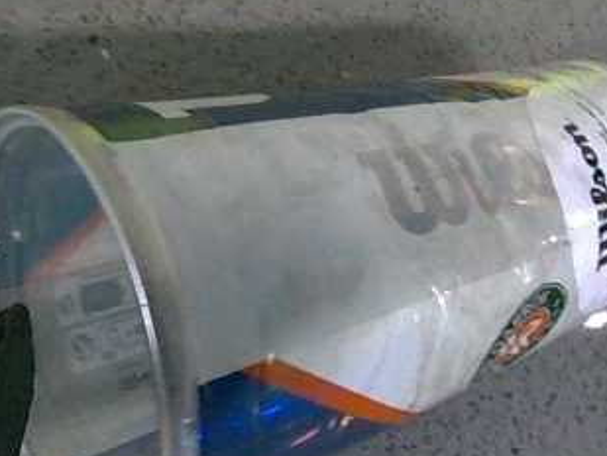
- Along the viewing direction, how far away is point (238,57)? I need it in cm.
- Depth: 21.5 centimetres.
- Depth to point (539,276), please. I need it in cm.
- About 16.8 centimetres.
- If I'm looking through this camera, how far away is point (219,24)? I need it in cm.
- 21.3 centimetres, roughly.
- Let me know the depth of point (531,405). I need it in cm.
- Approximately 26.4 centimetres.
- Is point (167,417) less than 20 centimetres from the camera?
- Yes.
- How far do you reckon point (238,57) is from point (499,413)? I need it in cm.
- I get 13.7 centimetres.
